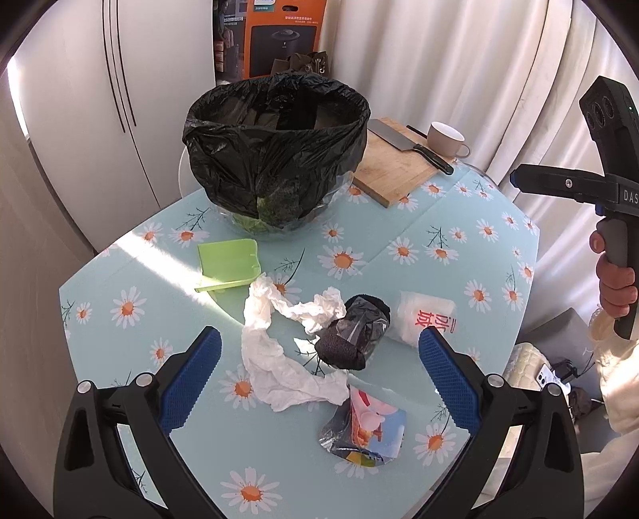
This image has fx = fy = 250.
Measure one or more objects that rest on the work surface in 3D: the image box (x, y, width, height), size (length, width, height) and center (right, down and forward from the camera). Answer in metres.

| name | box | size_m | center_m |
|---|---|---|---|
| crumpled white tissue | [241, 274, 108, 137] | [0.143, 0.107, 0.070] | [-0.030, 0.085, 0.248] |

